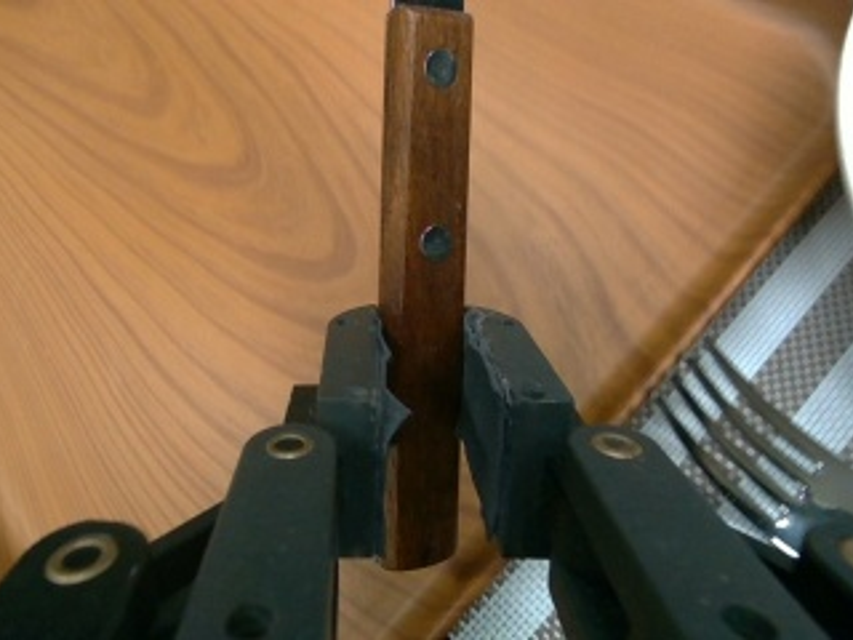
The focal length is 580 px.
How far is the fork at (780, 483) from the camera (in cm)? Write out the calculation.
Actual size ≈ 2.3 cm
Endpoints: (749, 519), (816, 443)
Size in the image = √((816 - 749)² + (519 - 443)²) = 101 px
Depth = focal length × actual size / size in the image = 580 × 2.3 / 101 = 13.2 cm
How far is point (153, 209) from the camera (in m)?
0.183
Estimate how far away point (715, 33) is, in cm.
16.8
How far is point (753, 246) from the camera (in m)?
0.135
